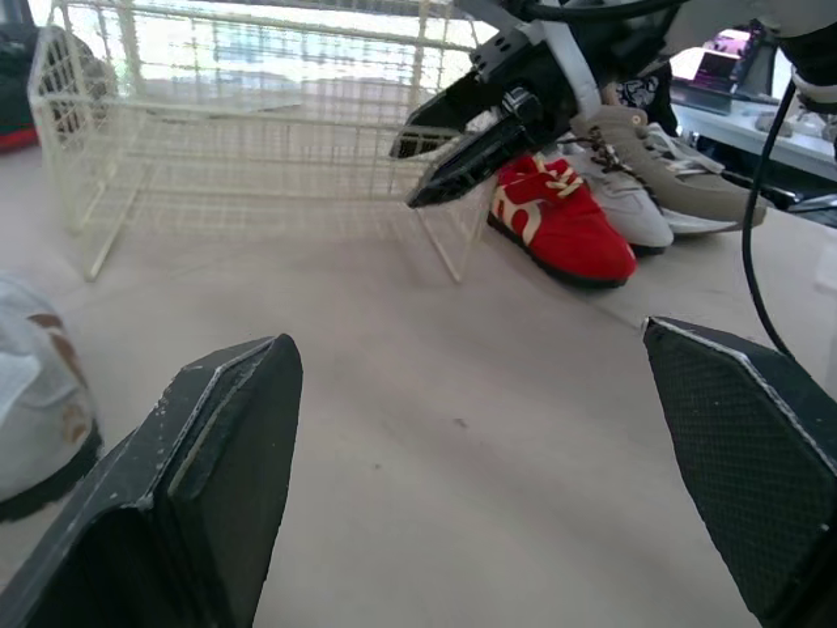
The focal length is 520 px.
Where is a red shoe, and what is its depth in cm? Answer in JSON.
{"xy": [544, 208], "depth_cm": 41.2}
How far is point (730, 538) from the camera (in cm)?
7.4
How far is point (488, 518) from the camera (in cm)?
20.8
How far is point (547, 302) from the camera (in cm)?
36.3
